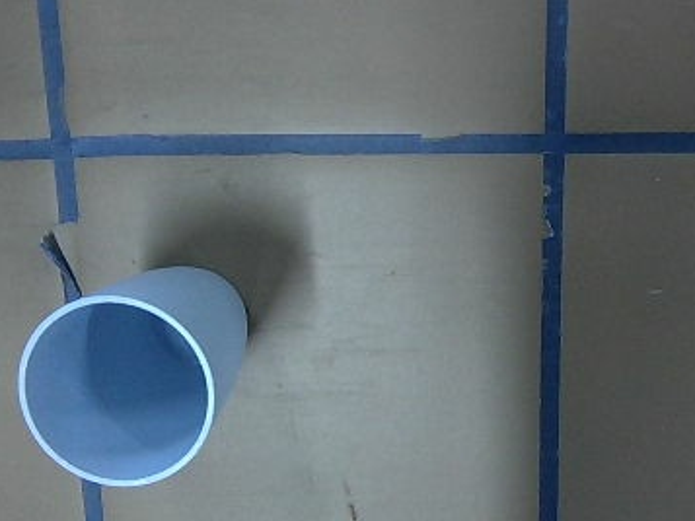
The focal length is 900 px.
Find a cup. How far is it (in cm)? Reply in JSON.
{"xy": [127, 374], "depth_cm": 43.1}
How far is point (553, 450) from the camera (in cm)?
46.6
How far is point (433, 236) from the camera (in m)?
0.45
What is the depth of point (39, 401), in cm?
36.6
